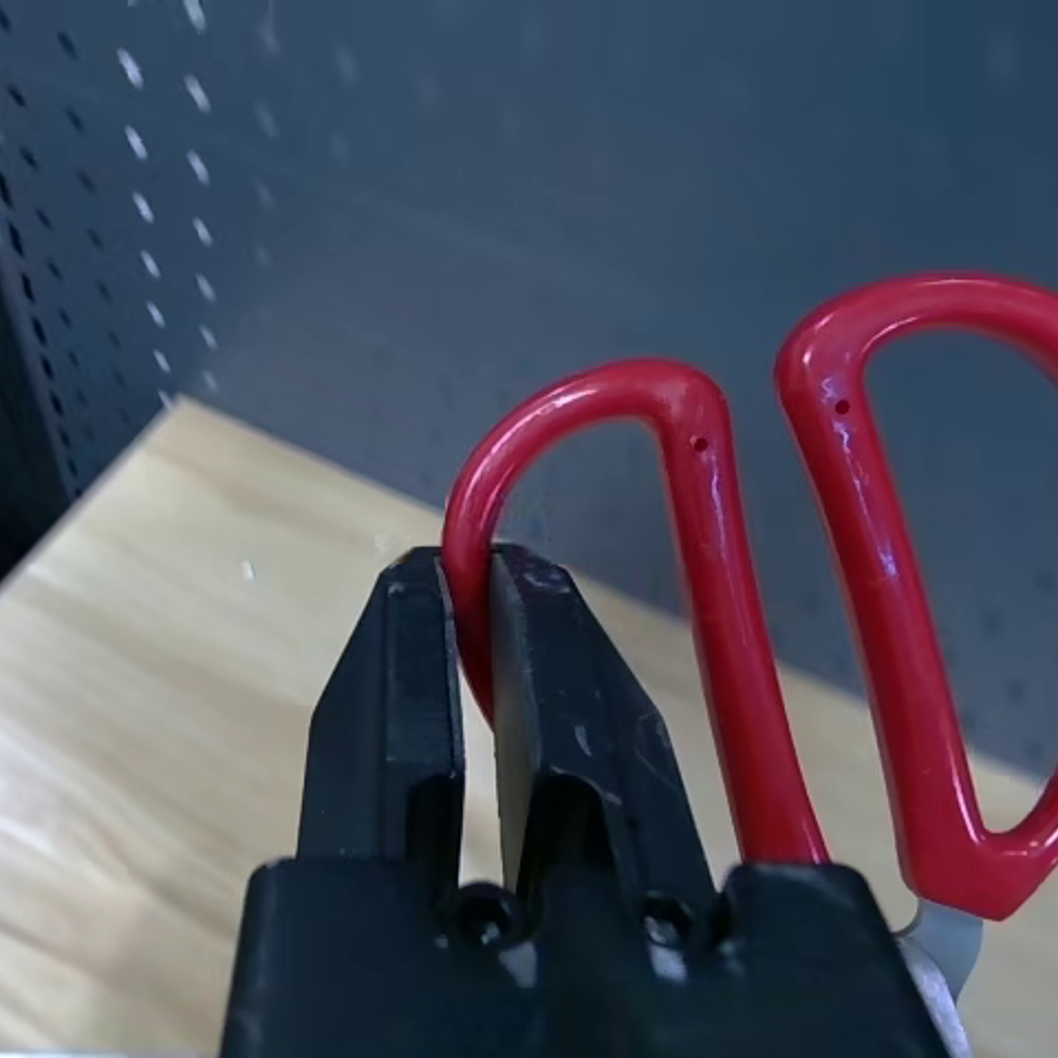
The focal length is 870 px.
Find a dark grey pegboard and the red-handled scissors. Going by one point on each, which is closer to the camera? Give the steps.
Dark grey pegboard: pixel (382, 214), depth ≈ 26.3 cm
Red-handled scissors: pixel (962, 865), depth ≈ 10.6 cm
Depths: 10.6 < 26.3
Closer: red-handled scissors
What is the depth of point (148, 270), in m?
0.323
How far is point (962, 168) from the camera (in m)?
0.190
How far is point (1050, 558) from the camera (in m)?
0.248
